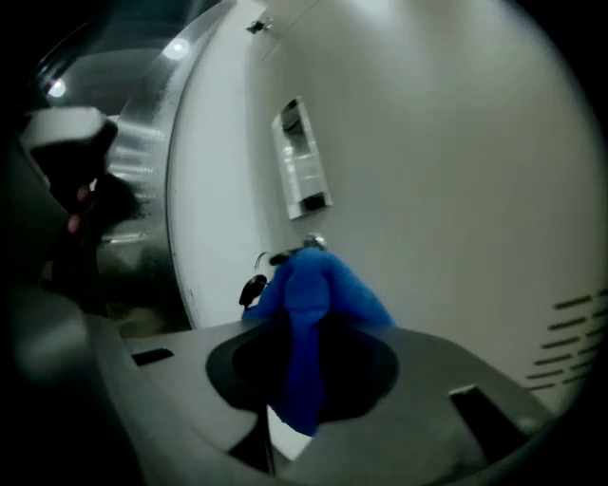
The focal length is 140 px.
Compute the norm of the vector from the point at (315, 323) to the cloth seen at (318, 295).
1.9 cm
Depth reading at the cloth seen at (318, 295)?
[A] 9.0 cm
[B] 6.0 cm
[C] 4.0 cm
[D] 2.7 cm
[A] 9.0 cm
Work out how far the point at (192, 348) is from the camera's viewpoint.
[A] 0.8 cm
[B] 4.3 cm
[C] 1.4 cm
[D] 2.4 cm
[B] 4.3 cm
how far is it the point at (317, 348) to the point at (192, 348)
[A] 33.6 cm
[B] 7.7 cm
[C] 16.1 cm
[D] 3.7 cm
[B] 7.7 cm
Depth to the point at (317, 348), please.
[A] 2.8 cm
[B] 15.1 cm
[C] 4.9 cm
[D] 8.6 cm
[D] 8.6 cm
